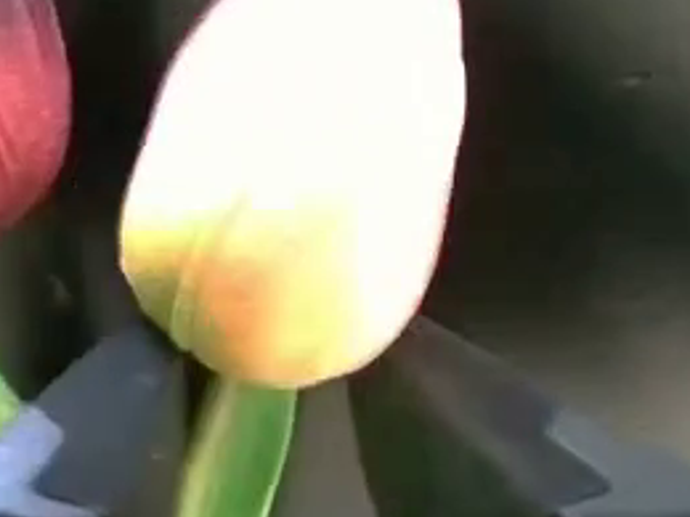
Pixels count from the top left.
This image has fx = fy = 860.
- Farther one, point column 234, row 444 or point column 407, row 163?
= point column 234, row 444
- Roughly how far is point column 213, row 35 from point column 234, row 444 in the actual scene? Report lengths in inches. Round it.
= 2
- What's the depth of point column 213, row 35 in this frame? Report lengths in inches. Round it.
= 3
